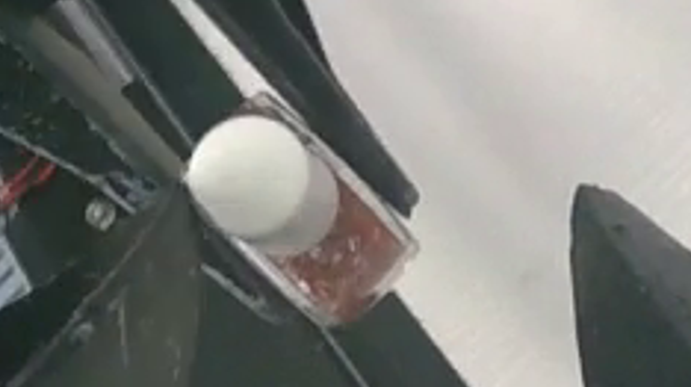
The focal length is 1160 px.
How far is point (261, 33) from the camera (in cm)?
17.8
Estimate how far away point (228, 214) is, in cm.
16.9
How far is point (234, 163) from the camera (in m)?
0.168
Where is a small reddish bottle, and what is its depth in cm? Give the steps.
Location: (270, 187)
Endpoints: (253, 259), (345, 163)
Size in pixels = sqrt((345 - 253)^2 + (259 - 163)^2) = 133 px
Physical size: about 2.1 cm
Distance = focal length * physical size / size in pixels = 1160 * 2.1 / 133 = 18.3 cm
